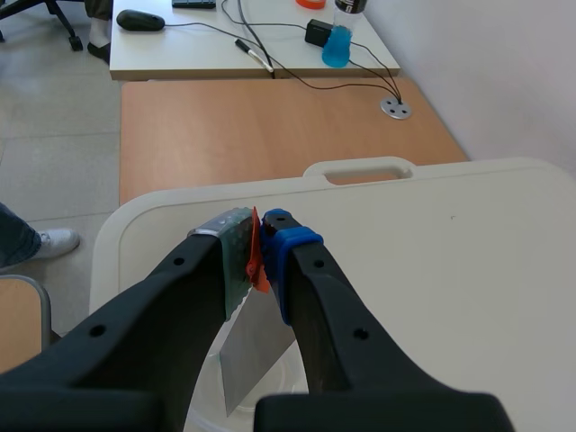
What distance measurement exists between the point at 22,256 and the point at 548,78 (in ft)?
4.542

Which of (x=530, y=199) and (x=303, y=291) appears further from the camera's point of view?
(x=530, y=199)

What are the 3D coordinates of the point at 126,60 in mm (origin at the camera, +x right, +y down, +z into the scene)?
(-360, -329, 749)

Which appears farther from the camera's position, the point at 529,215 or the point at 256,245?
the point at 529,215

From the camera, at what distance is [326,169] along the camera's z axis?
38.6cm

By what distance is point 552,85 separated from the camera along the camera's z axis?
0.570 meters

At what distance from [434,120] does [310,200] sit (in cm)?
59.6

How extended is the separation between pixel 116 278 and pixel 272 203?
14.6 cm

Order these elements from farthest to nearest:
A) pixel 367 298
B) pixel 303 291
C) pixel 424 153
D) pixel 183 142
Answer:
pixel 424 153, pixel 183 142, pixel 367 298, pixel 303 291

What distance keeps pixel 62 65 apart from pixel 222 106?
57.69 inches

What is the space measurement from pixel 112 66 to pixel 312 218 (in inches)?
25.49

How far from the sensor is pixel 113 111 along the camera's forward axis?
1.571 meters

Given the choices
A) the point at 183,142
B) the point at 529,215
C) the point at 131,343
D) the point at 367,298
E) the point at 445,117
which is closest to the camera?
the point at 131,343

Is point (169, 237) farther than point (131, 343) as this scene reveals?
Yes

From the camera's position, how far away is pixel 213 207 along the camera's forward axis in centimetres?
32.2

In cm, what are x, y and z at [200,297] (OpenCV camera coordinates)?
(-2.4, 2.1, 9.0)

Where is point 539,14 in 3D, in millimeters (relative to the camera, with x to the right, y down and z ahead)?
(406, -329, 574)

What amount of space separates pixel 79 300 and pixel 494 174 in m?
1.192

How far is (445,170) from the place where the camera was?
39.7 cm

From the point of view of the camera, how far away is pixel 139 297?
72 mm

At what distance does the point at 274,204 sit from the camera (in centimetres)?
33.4

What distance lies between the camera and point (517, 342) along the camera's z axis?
29.4 centimetres

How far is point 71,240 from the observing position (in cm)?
117.6
